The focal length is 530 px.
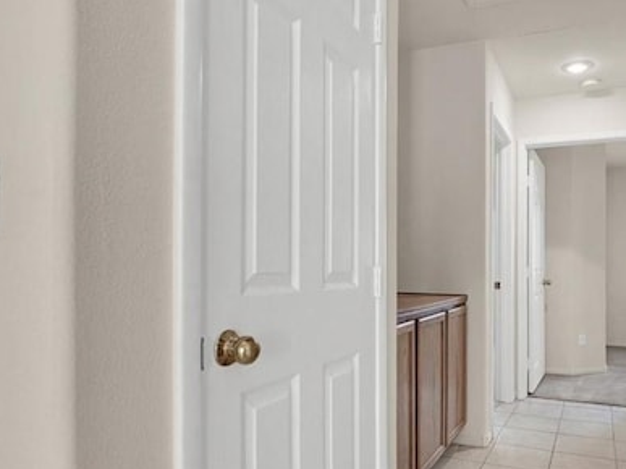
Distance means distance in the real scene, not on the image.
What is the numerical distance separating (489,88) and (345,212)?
2.25 m

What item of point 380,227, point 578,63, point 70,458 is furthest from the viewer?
point 578,63

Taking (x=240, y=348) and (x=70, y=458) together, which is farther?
(x=240, y=348)

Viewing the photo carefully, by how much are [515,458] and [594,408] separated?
139 cm

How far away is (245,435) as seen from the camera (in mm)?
1040

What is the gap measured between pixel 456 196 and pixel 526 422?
5.55ft

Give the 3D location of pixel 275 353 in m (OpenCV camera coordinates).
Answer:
(-0.07, 0.25, 1.14)

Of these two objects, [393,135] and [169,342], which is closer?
[169,342]

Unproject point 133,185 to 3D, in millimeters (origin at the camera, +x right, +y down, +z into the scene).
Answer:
(-253, -70, 812)

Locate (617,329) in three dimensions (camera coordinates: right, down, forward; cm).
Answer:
(403, 125, 660)

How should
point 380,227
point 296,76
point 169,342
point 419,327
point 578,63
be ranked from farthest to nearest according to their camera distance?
1. point 578,63
2. point 419,327
3. point 380,227
4. point 296,76
5. point 169,342

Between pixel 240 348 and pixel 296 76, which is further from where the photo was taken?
pixel 296 76

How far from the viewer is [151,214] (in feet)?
2.76

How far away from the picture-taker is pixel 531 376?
432 centimetres

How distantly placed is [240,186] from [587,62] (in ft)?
10.7

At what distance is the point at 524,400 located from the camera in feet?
13.5

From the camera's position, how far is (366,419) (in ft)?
5.05

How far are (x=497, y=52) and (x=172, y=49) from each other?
2.99 meters

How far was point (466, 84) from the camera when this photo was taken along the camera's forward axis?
3257 mm

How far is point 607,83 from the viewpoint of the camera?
12.3 ft

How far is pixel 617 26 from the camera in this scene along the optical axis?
290 cm

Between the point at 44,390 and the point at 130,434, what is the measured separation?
0.45 feet

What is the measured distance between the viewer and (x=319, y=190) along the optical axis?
1.32 meters
